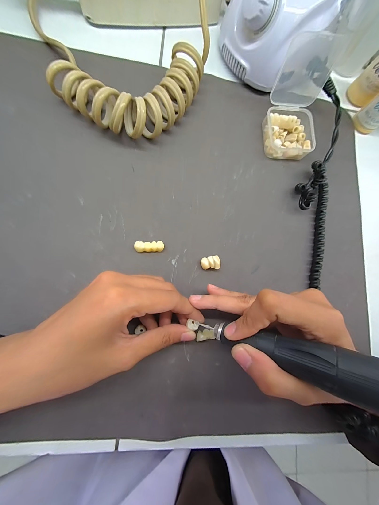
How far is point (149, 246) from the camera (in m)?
0.18
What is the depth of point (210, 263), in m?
0.18
